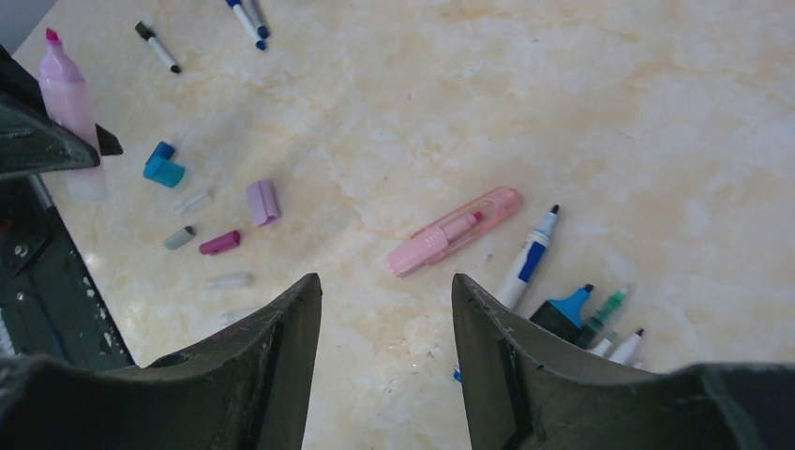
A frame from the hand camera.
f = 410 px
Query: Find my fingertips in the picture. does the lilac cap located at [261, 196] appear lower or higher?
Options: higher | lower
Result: higher
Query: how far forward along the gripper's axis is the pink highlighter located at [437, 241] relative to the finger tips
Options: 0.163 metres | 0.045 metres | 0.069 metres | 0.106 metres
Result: 0.106 metres
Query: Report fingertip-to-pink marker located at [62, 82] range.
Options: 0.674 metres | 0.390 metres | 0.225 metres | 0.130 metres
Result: 0.225 metres
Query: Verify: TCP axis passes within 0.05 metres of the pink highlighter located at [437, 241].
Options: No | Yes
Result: No
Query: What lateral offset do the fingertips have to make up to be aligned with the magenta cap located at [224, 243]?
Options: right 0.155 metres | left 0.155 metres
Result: left 0.155 metres
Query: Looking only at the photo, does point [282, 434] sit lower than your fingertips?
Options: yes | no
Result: yes
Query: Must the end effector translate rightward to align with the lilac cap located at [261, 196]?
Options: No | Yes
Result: No
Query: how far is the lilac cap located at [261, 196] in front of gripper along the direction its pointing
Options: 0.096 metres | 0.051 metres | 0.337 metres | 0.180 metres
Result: 0.180 metres
